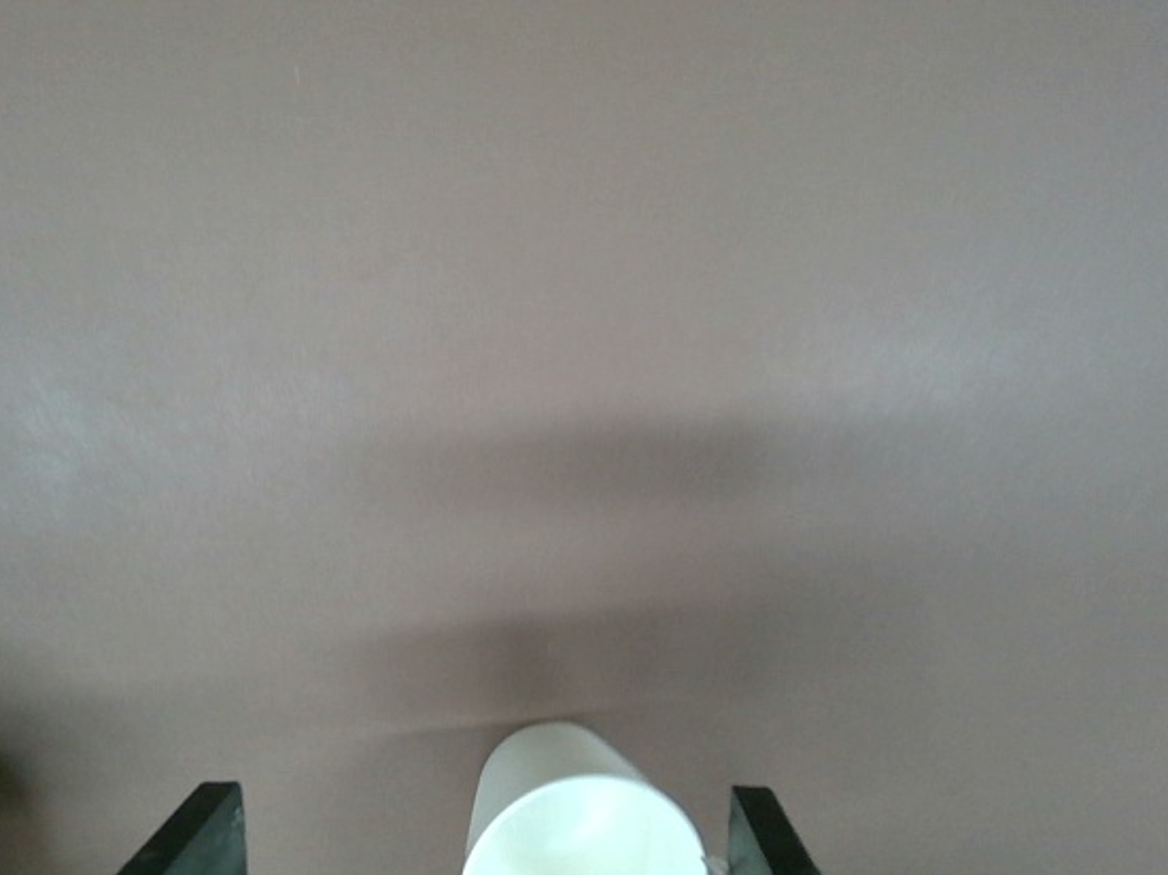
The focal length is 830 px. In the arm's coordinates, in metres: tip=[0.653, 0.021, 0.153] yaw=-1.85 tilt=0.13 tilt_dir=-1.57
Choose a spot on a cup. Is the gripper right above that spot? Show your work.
Cup: pixel (580, 850)
Spot straight below the gripper: (462, 657)
Error right in the image ≈ 0.044 m
Error up in the image ≈ -0.079 m
Image right, in the arm's axes = (cos(yaw), sin(yaw)) = (cos(-1.85), sin(-1.85)) = (-0.276, -0.961)
Image up, in the arm's axes = (-sin(yaw), cos(yaw)) = (0.961, -0.276)
Move = error right * image right + error up * image up = 0.044 * (-0.276, -0.961) + (-0.079) * (0.961, -0.276) = (-0.088, -0.020) m
Target = tip + move = (0.653, 0.021) + (-0.088, -0.020) = (0.565, 0.001) m
Length of the move = sqrt((-0.088)^2 + (-0.020)^2) = 0.090 m
Lined up (within 0.02 m)? 0.090 >= 0.02, so no
